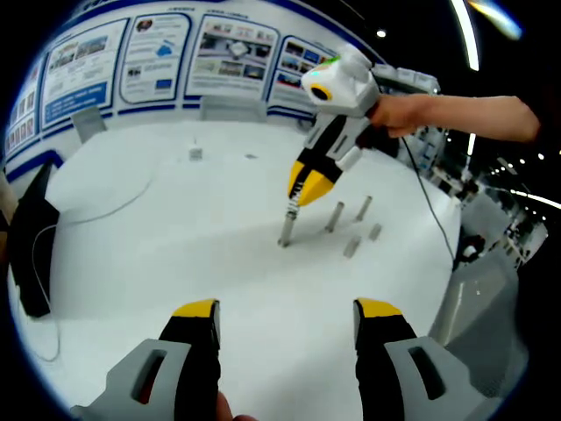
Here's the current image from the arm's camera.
Give me the range from the camera to the spot at (398, 218). In cm, please.
~45.4 centimetres
Which of these two is further from the camera: the spot at (227, 276), the spot at (327, 343)?
the spot at (227, 276)
How much greater is the camera distance to the spot at (274, 168) than to the spot at (159, 314) in cm?
~35.9 centimetres
Quick check: how far is the spot at (274, 168) from the spot at (327, 343) in cm?
~43.5 centimetres
Is the spot at (277, 333) located more distant from the camera compared to the spot at (312, 294)? True or false?
false
